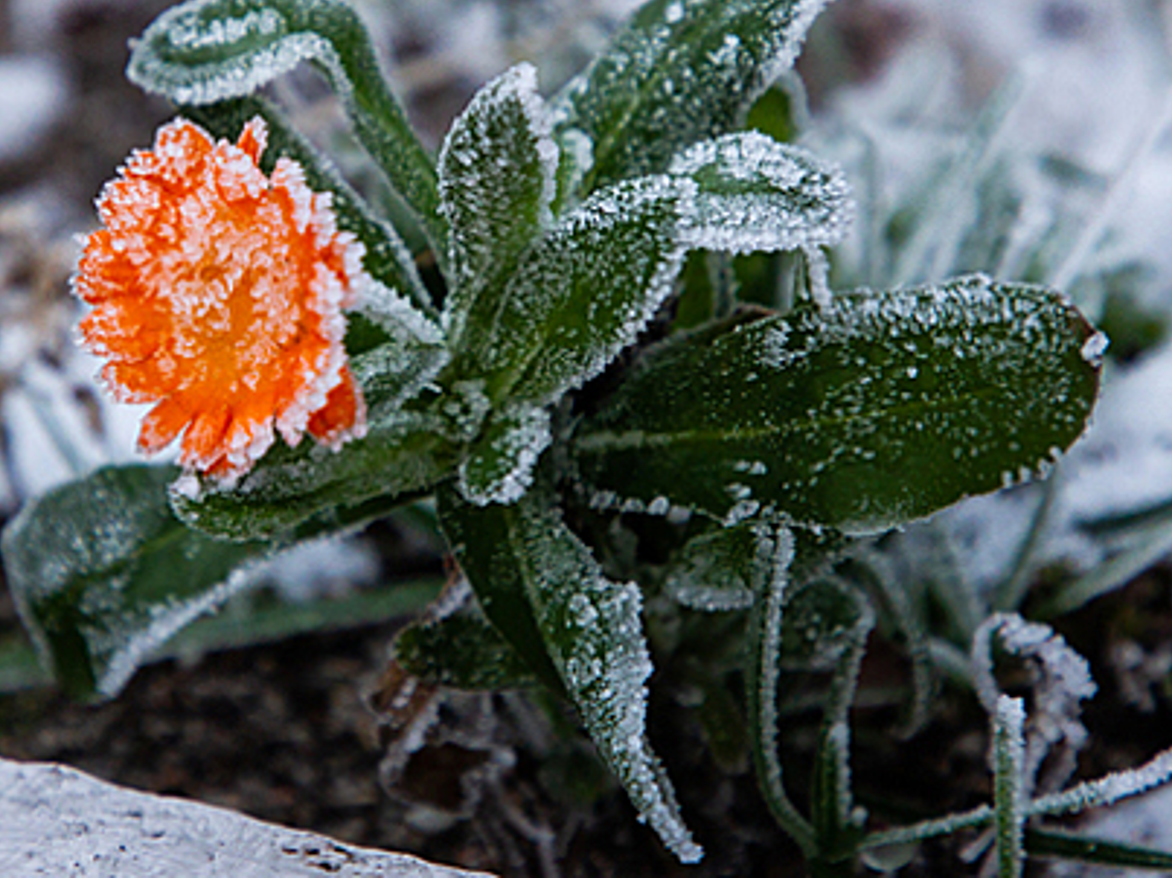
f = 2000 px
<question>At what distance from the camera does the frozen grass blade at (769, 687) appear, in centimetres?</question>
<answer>26.7 cm</answer>
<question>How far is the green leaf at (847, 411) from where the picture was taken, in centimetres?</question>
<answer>25.9 cm</answer>
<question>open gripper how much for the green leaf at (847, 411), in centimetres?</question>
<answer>3.0 cm</answer>
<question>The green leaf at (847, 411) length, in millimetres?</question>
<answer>68 mm</answer>
